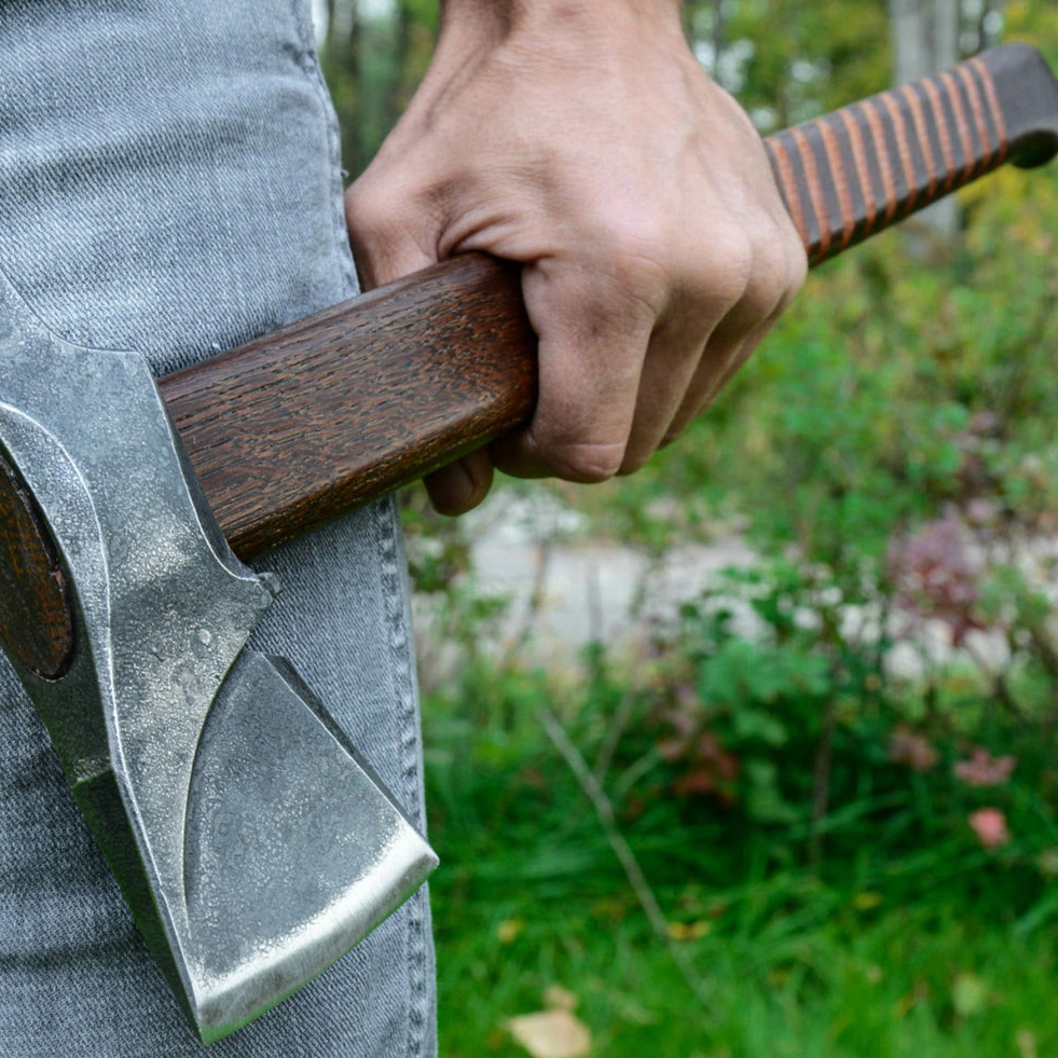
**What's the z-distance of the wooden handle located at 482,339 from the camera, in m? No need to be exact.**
0.51

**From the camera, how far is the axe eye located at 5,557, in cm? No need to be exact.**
41

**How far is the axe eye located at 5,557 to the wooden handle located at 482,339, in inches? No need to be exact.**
6

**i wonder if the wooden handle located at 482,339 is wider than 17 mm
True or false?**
True.

